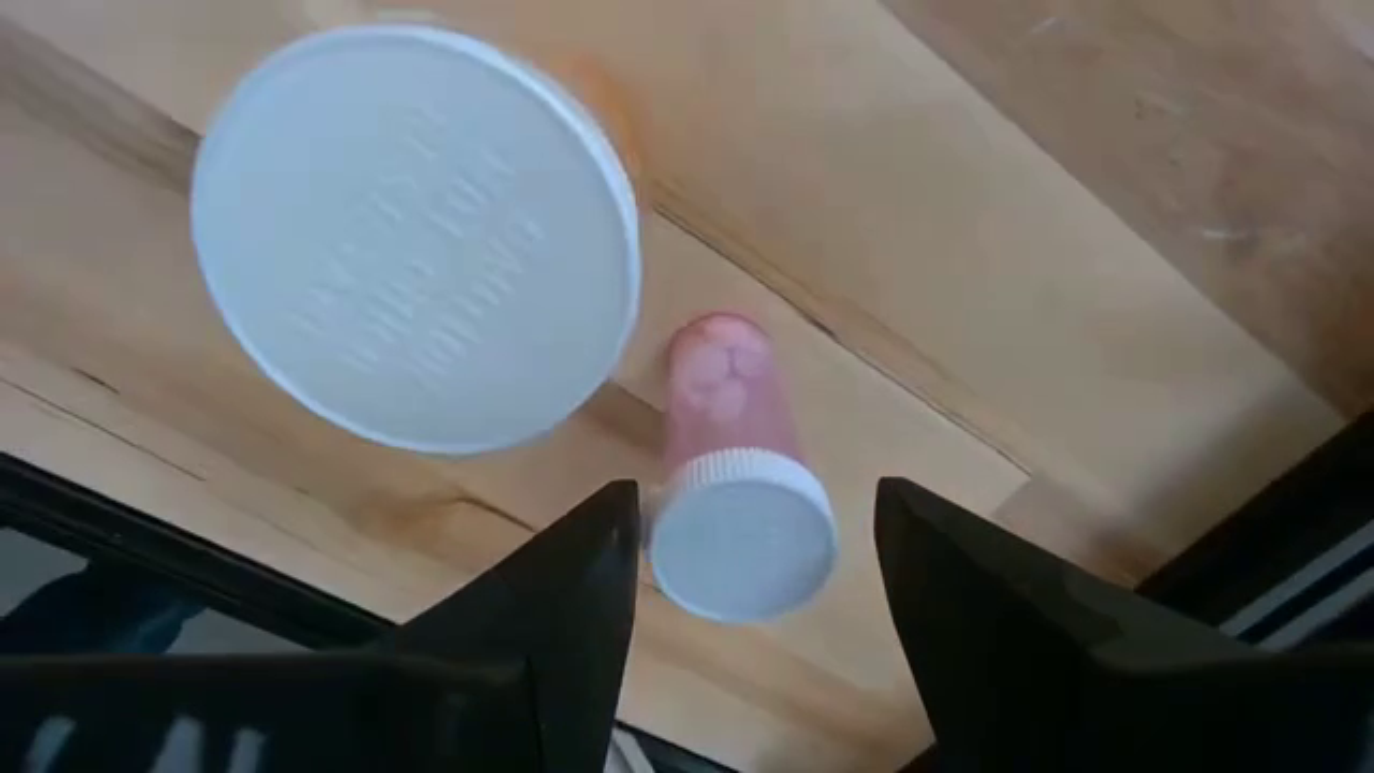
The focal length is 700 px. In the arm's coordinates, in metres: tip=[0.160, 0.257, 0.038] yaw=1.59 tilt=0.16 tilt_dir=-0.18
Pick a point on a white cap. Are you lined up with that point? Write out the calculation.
White cap: pixel (739, 544)
Spot straight below the gripper: (769, 507)
Error right in the image ≈ -0.005 m
Error up in the image ≈ 0.004 m
Image right, in the arm's axes = (cos(yaw), sin(yaw)) = (cos(1.59), sin(1.59)) = (-0.019, 1.000)
Image up, in the arm's axes = (-sin(yaw), cos(yaw)) = (-1.000, -0.019)
Move = error right × image right + error up × image up = -0.005 × (-0.019, 1.000) + 0.004 × (-1.000, -0.019) = (-0.004, -0.005) m
New position = tip + move = (0.160, 0.257) + (-0.004, -0.005) = (0.156, 0.252) m
Length of the move = √((-0.004)² + (-0.005)²) = 0.006 m
Lined up (within 0.02 m)? 0.006 < 0.02, so yes
